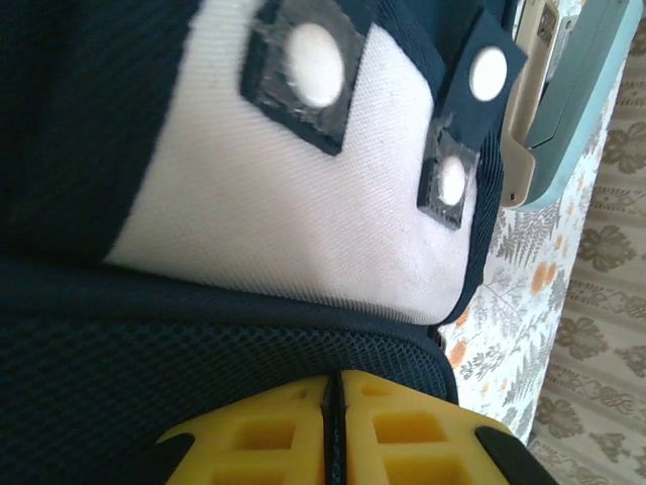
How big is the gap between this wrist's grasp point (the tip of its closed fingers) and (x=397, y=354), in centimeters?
1.7

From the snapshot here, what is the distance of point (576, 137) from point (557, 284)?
0.306 metres

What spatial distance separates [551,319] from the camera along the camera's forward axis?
1.743 ft

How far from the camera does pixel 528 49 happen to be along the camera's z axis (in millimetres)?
274

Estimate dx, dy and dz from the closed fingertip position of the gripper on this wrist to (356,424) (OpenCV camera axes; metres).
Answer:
(0.003, -0.004, -0.028)

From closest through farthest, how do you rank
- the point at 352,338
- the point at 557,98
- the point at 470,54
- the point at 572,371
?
1. the point at 352,338
2. the point at 470,54
3. the point at 557,98
4. the point at 572,371

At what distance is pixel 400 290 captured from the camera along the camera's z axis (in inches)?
4.14

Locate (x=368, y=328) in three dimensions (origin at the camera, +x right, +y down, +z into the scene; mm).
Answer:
(10, 20, 91)

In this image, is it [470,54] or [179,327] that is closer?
[179,327]

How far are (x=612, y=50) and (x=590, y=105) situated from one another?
3.4 cm

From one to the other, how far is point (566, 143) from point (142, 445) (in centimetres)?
29.2

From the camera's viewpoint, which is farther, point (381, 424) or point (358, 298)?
point (358, 298)

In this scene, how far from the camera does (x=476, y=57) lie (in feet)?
0.386

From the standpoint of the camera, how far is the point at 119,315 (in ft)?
0.200

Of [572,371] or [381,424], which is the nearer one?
[381,424]

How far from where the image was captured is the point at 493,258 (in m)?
0.347

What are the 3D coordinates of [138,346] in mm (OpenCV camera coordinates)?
(-30, 16, 63)

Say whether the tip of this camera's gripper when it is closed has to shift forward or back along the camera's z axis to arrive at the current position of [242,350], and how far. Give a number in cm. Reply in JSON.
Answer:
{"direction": "back", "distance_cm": 2.0}

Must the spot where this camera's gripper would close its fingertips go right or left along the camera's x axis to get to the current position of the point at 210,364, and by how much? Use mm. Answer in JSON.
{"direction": "left", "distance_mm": 23}

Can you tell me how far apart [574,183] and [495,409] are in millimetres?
281

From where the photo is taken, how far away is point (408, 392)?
76 mm

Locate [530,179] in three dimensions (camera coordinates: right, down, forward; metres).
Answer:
(0.144, -0.045, 0.275)

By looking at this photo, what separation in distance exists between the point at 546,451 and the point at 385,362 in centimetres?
70.5

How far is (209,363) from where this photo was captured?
70 mm

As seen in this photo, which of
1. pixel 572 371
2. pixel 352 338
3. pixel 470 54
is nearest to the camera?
pixel 352 338

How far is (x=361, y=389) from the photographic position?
0.258 ft

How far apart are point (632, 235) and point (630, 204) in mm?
42
